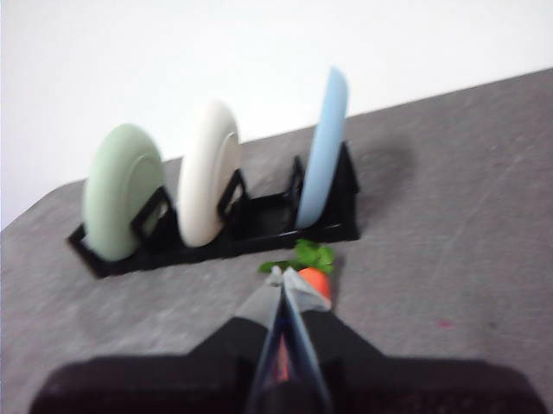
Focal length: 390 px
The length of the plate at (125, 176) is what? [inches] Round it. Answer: 7 inches
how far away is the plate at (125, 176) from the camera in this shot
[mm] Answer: 490 millimeters
